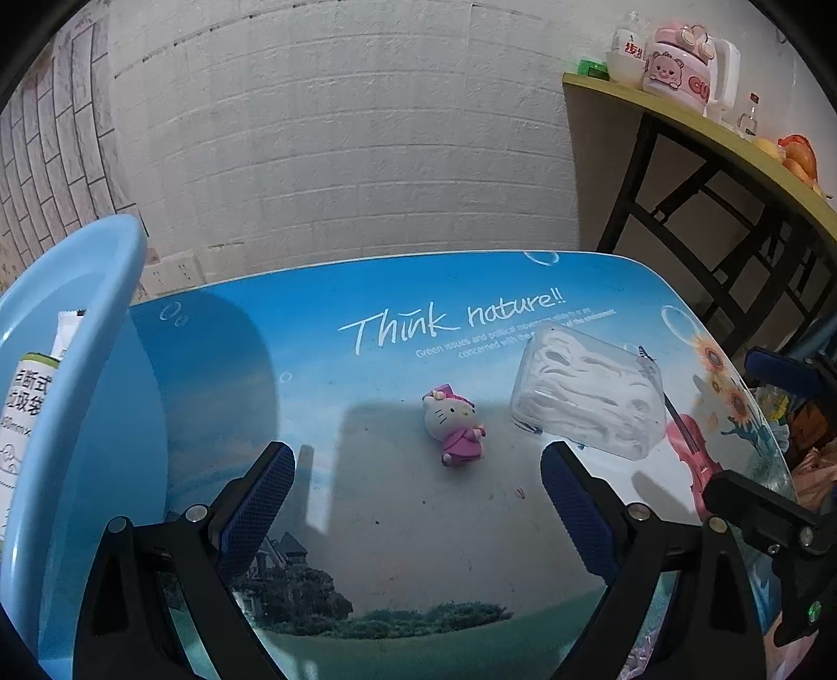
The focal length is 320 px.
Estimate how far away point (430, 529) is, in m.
0.11
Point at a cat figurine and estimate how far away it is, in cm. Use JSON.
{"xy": [451, 421], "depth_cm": 12.7}
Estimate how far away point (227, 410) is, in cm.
14.3
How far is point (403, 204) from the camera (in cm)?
61.5
